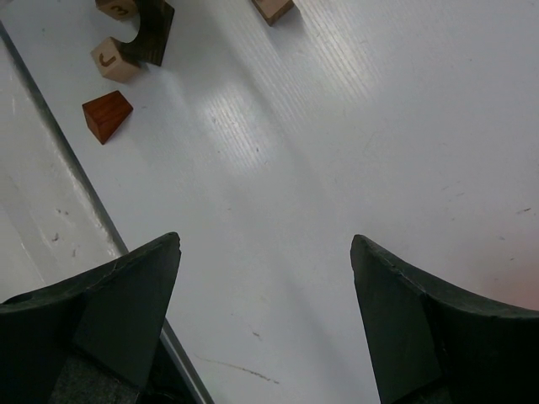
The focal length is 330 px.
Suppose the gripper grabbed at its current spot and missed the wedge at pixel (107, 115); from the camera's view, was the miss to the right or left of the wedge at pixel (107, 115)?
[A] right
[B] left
[A]
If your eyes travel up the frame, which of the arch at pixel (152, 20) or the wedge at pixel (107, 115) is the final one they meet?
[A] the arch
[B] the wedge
[A]
